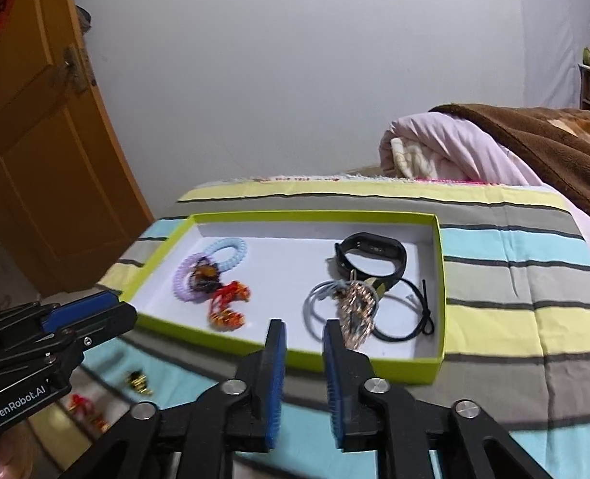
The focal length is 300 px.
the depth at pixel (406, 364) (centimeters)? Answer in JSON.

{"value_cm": 15.1}

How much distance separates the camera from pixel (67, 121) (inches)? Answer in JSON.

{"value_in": 29.5}

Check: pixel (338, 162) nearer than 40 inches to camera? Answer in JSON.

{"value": false}

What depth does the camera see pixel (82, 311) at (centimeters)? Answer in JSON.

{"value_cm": 15.5}

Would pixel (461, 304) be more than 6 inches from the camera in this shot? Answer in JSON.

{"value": true}

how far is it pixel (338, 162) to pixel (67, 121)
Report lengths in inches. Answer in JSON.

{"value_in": 45.7}

